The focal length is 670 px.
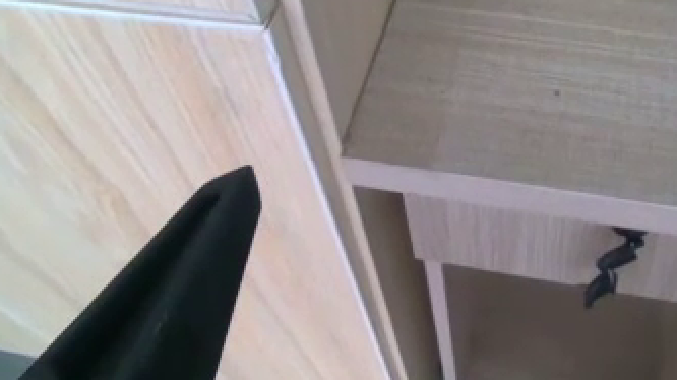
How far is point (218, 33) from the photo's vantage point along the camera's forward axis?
0.307 m

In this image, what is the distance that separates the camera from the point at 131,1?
306 millimetres

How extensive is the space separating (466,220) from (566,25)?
0.471 feet

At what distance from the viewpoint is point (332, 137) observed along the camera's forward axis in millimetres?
381

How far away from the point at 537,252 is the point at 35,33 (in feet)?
1.052

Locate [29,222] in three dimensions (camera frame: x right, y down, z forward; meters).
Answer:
(-0.231, 0.026, 0.547)

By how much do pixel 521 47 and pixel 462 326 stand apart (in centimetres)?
46.3

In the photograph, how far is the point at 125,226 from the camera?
20.01 inches

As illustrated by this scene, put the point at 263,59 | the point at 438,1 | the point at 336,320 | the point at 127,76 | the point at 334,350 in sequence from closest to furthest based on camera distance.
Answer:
the point at 263,59 → the point at 127,76 → the point at 438,1 → the point at 336,320 → the point at 334,350

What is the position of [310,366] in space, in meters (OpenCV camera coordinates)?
(-0.028, 0.189, 0.715)

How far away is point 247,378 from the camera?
808 mm

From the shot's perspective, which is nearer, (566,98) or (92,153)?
(566,98)

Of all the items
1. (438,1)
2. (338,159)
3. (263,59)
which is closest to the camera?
(263,59)

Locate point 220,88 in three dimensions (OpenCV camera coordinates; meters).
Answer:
(-0.056, -0.049, 0.340)

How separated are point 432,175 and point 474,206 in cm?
5.5

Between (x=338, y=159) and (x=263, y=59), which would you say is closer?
(x=263, y=59)

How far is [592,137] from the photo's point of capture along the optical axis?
0.369 m

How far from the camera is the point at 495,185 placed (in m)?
0.367

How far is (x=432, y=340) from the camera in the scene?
81.7 cm

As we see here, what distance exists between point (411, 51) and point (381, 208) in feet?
0.393

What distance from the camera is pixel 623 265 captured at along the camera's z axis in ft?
1.388

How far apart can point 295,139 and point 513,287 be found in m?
0.667

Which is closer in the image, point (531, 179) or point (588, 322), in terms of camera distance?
point (531, 179)
